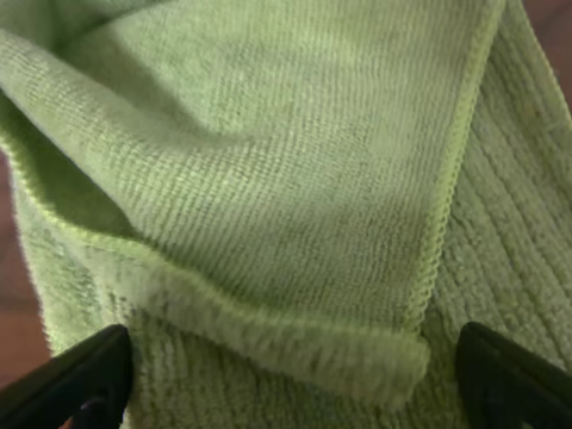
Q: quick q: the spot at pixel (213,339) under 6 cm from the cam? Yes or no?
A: No.
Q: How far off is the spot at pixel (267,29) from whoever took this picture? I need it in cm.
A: Estimated at 12.6 cm.
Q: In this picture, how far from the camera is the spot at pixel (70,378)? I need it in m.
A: Looks like 0.071 m.
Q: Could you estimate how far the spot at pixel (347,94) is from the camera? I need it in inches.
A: I'd estimate 4.5 in.
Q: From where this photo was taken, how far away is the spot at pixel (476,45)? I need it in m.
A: Its depth is about 0.112 m.
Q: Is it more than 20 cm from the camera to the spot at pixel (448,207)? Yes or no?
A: No.
